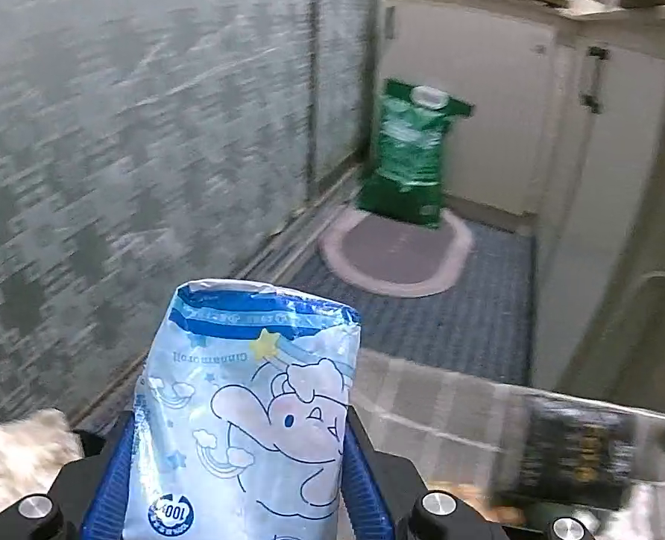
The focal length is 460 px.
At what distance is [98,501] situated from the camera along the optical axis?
0.238ft

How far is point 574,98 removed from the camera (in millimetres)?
1026

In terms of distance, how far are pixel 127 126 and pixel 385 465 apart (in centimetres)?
53.4

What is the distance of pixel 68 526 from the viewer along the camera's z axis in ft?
0.21

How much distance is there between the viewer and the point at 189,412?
0.346ft

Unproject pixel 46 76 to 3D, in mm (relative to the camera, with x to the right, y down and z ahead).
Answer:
(-278, -206, 369)

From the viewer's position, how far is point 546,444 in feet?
0.67

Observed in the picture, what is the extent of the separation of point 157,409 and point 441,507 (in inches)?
2.82

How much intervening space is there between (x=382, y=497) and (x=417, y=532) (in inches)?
0.46

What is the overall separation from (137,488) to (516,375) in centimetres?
94.7

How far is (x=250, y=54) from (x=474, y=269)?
0.82 metres

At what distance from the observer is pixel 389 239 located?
131.1 centimetres

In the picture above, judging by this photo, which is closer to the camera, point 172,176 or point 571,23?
point 172,176

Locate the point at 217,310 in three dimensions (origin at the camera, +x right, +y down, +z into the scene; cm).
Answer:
(-3.1, 1.1, 12.0)

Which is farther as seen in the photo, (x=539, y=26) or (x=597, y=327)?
(x=539, y=26)

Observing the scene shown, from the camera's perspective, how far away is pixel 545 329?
2.782 feet

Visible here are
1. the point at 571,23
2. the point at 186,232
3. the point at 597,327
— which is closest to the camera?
the point at 597,327

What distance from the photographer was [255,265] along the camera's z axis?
945 millimetres

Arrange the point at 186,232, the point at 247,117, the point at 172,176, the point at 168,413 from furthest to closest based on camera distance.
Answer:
1. the point at 247,117
2. the point at 186,232
3. the point at 172,176
4. the point at 168,413

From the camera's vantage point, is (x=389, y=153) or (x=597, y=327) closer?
(x=597, y=327)

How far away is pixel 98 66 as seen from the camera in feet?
1.41

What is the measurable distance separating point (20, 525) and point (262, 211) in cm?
88.9

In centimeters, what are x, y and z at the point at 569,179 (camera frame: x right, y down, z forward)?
(57.2, -21.7, 97.3)
